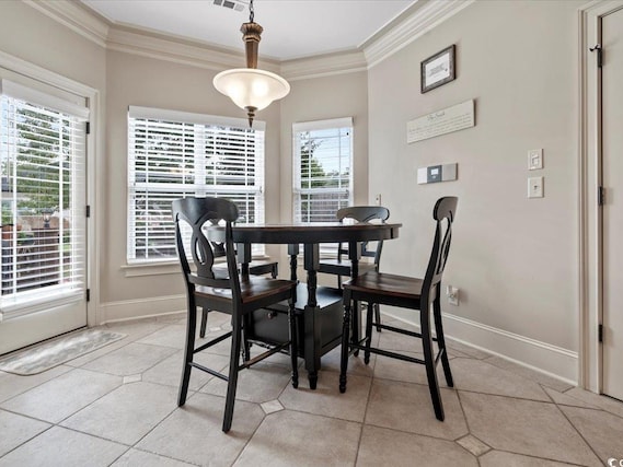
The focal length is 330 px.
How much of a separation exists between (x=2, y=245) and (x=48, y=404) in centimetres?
125

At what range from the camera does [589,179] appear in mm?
1892

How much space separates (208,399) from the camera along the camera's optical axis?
171 centimetres

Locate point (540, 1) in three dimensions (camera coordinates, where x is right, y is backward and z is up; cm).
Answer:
(140, -209, 142)

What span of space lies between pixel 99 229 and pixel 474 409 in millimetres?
3097

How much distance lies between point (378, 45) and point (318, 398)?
3.17m

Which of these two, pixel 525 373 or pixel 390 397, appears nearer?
pixel 390 397

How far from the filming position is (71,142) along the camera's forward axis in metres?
2.65

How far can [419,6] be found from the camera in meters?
2.73

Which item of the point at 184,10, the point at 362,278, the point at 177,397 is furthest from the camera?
the point at 184,10

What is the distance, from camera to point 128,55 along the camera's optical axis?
118 inches

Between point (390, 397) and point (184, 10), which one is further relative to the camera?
point (184, 10)

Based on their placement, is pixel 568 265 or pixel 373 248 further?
pixel 373 248

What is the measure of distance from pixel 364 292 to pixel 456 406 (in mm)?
715

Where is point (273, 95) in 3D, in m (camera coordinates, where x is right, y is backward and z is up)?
(-0.25, -2.15, 0.90)

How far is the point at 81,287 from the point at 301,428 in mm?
2357

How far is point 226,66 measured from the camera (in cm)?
343

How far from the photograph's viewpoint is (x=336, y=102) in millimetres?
3570

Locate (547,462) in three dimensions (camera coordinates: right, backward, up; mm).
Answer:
(917, -1329, -890)

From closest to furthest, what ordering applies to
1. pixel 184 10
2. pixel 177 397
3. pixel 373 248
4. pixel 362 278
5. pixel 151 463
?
pixel 151 463
pixel 177 397
pixel 362 278
pixel 184 10
pixel 373 248

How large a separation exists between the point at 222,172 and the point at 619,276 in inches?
124

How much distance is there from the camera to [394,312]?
10.7 feet

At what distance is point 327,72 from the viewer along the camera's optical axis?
3573 mm
